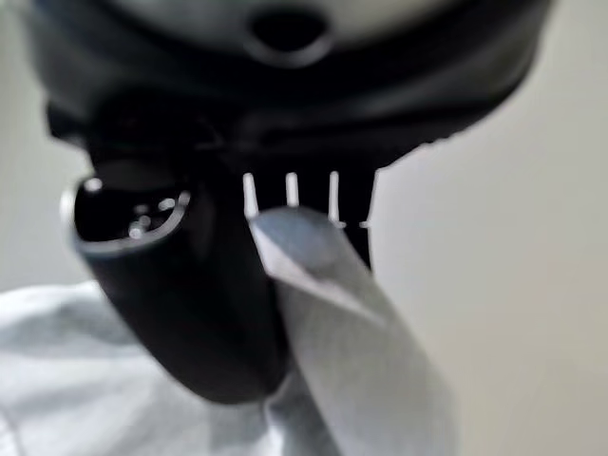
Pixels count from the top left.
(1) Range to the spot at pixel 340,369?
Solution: Approximately 3.5 inches.
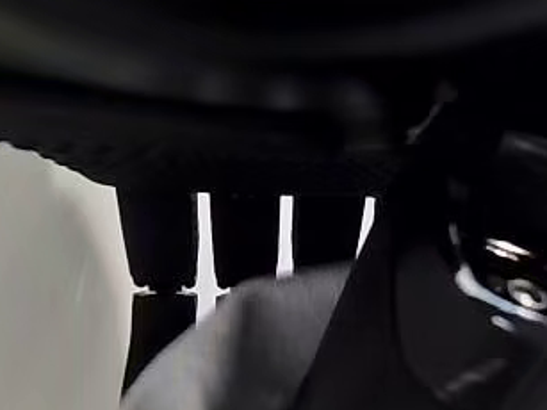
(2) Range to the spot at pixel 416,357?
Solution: Approximately 2.3 inches.
